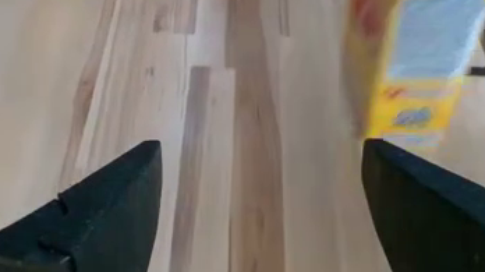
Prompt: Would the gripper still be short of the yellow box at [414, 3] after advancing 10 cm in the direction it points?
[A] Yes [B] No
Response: [B] No

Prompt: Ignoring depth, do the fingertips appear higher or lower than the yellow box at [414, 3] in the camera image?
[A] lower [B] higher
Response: [A] lower

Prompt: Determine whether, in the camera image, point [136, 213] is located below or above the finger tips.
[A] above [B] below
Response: [B] below

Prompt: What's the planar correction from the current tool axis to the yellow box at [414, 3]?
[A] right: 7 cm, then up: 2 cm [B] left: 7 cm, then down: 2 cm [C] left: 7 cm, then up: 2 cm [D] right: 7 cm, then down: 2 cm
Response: [A] right: 7 cm, then up: 2 cm

